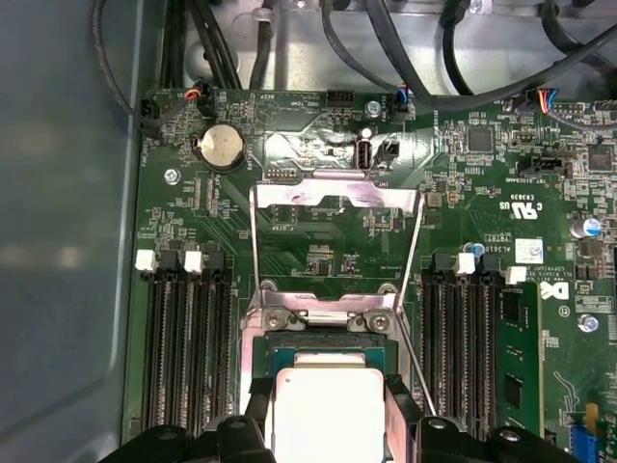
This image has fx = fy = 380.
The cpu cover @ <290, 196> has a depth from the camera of 13.4 centimetres.
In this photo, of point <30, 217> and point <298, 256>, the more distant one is point <298, 256>.
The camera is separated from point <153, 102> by 17.7 centimetres.
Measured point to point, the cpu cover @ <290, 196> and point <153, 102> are 9.2 centimetres apart.
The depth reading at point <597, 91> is 19.7 centimetres.
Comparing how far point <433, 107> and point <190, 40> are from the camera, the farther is point <190, 40>.
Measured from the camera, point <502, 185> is 18.1 centimetres away.
